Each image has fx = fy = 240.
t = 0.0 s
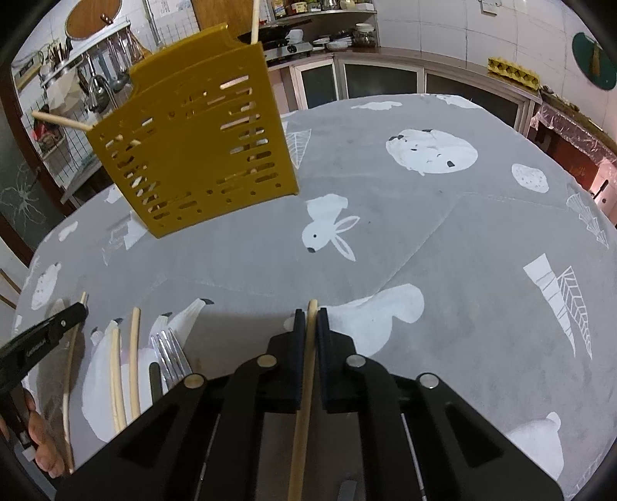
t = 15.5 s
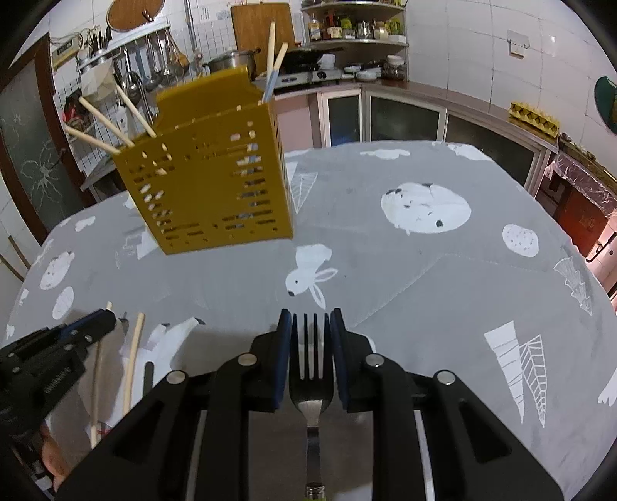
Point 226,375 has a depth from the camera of 6.4 cm.
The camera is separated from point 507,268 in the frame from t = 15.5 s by 17.0 cm.
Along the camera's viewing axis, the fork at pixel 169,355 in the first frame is 12.4 cm out.
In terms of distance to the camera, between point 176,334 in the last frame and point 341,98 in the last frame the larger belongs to point 341,98 in the last frame.
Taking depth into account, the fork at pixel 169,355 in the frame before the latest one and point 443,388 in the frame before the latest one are 15.0 cm apart.
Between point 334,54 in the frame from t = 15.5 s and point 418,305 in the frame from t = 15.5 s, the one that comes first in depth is point 418,305 in the frame from t = 15.5 s.
